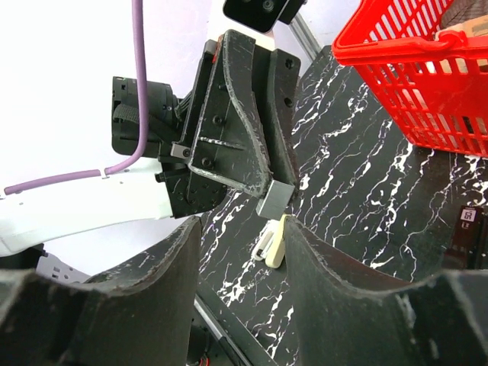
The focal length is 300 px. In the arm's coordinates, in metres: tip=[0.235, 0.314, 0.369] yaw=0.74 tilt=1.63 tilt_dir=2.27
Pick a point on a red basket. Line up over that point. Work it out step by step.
Red basket: pixel (436, 102)
Going straight down, the gripper lands: below the image
Error right in the image: about 0.143 m
Error up in the image: about 0.243 m
Image right, in the arm's axes = (cos(yaw), sin(yaw)) = (cos(0.74), sin(0.74)) = (0.738, 0.674)
Image up, in the arm's axes = (-sin(yaw), cos(yaw)) = (-0.674, 0.738)
Move = error right * image right + error up * image up = 0.143 * (0.738, 0.674) + 0.243 * (-0.674, 0.738) = (-0.058, 0.276) m
New position = tip + move = (0.235, 0.314) + (-0.058, 0.276) = (0.177, 0.590) m
Length of the move = sqrt((-0.058)^2 + 0.276^2) = 0.282 m
Lined up before moving (within 0.02 m)? 0.282 >= 0.02, so no
